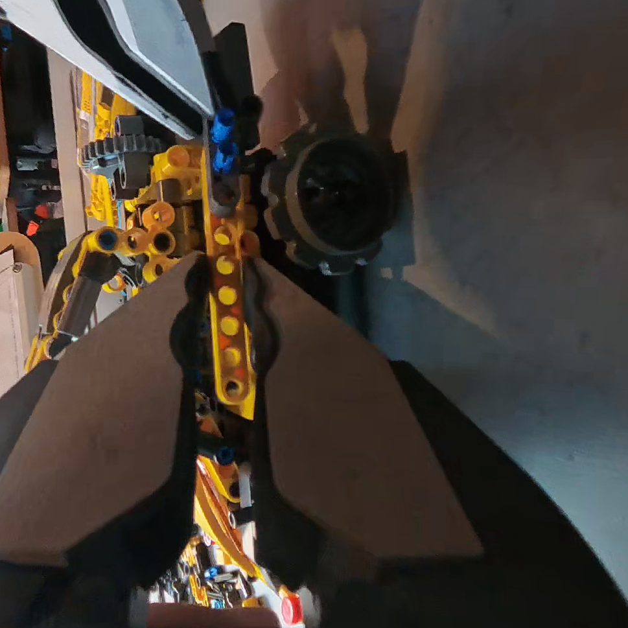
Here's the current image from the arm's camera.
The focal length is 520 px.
Find the depth of pixel [56, 445].
7.3 cm
At what distance from the camera does pixel [360, 435] appear?
8.2 cm
Quick one: pixel [329, 470] nearer the lens than pixel [255, 608]?
yes
What's the range from the camera to pixel [372, 302]?
16.5 cm
If I'm looking through this camera, how far away is pixel [257, 461]?
7.5 cm
Can you estimate how far pixel [257, 461] is from pixel [329, 470]?
1.0 cm
